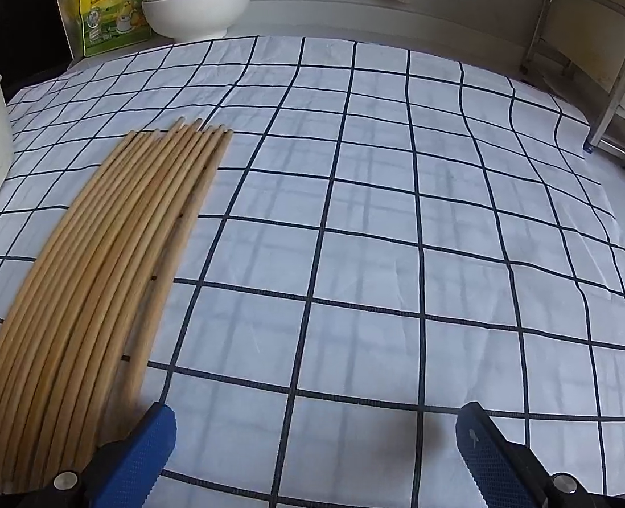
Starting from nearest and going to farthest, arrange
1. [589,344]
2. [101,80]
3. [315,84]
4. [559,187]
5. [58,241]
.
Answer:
[589,344], [58,241], [559,187], [315,84], [101,80]

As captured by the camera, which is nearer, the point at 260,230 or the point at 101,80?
the point at 260,230

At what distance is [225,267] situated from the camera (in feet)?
0.488

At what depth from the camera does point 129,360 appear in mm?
117

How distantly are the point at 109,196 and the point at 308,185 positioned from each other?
112 mm

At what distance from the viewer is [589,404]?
0.109m

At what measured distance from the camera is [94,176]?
0.186 meters

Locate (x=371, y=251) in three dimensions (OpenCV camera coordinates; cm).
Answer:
(2.7, -0.1, 15.7)

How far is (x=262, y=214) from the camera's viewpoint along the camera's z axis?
0.169 m

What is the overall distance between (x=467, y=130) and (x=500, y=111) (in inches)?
2.28

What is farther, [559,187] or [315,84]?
[315,84]

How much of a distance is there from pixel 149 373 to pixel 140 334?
0.017 meters

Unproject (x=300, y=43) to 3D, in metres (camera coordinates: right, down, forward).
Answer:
(-0.011, -0.196, 0.281)

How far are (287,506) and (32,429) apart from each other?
107 mm

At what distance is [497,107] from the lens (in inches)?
10.09

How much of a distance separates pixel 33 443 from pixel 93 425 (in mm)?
34

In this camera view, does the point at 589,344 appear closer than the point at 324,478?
No

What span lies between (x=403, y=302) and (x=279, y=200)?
0.080 m

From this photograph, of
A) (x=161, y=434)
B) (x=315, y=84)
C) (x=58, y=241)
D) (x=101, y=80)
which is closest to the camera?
(x=161, y=434)

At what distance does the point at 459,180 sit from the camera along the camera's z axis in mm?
195

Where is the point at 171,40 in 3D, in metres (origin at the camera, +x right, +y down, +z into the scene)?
(-0.189, -0.304, 0.390)

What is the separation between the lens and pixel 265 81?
27.1 cm

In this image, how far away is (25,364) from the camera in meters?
0.109
